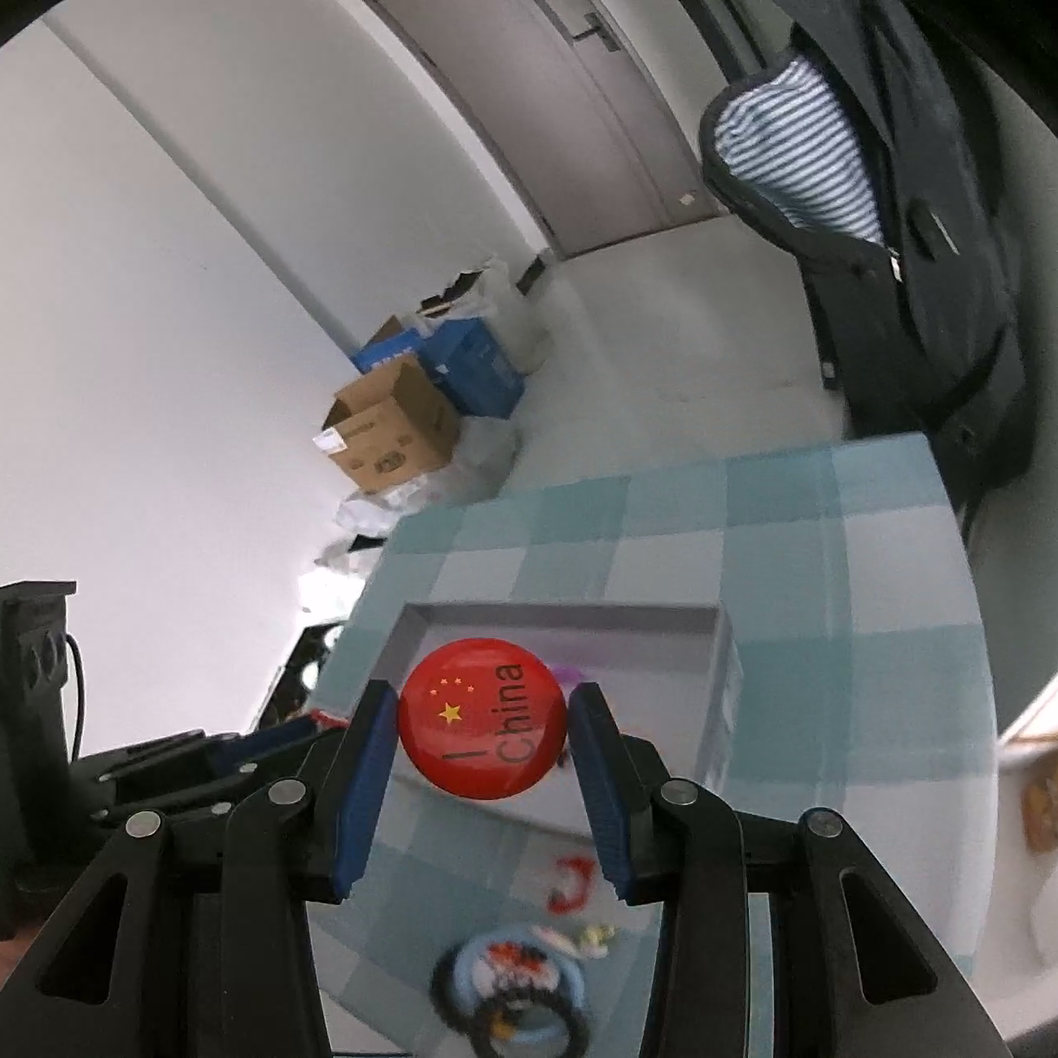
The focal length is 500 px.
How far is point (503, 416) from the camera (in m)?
1.34
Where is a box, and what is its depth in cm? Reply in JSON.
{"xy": [388, 427], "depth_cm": 104.4}
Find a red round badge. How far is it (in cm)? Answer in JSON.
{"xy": [483, 710], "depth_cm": 11.2}
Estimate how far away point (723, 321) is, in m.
1.13
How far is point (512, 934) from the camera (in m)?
0.17
